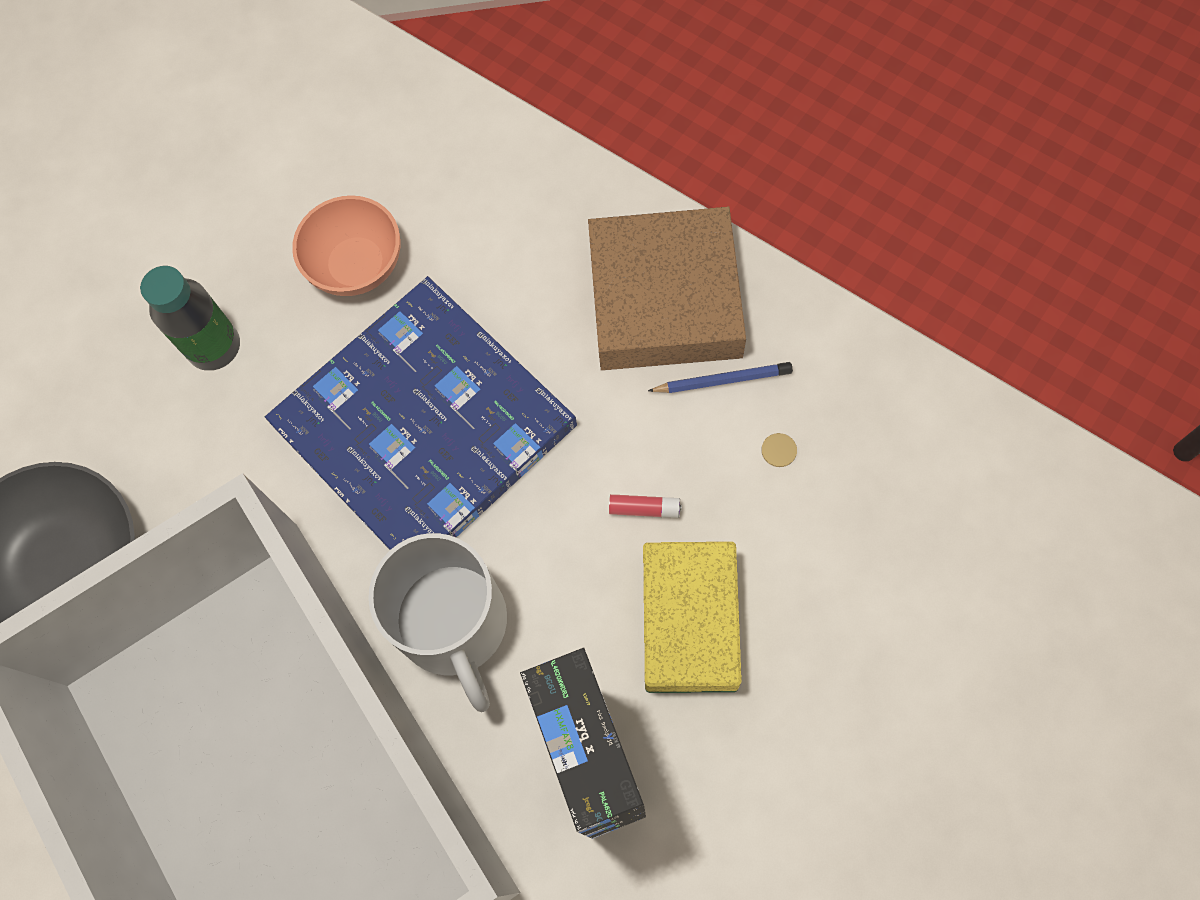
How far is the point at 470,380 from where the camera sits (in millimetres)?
869

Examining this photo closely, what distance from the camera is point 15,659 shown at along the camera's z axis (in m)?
0.746

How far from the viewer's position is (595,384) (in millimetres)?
886

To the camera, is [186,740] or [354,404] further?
[354,404]

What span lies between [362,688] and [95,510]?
29.3cm

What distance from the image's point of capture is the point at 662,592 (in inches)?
31.37

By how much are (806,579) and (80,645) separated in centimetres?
49.0

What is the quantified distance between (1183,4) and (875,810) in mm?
1540

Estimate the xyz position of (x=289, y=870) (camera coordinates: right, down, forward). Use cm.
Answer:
(-20.3, 27.5, 77.9)

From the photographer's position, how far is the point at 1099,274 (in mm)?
1660

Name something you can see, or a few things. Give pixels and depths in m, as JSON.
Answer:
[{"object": "bottle", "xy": [190, 318], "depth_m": 0.834}, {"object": "battery", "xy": [644, 506], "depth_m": 0.839}]

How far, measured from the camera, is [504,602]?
2.712 feet

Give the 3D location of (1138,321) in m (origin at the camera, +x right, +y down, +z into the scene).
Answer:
(0.739, -0.176, 1.635)

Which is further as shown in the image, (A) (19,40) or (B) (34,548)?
(A) (19,40)

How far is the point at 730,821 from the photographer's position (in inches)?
30.70

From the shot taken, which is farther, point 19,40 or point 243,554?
point 19,40

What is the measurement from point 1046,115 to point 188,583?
1449mm

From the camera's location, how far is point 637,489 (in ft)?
2.814
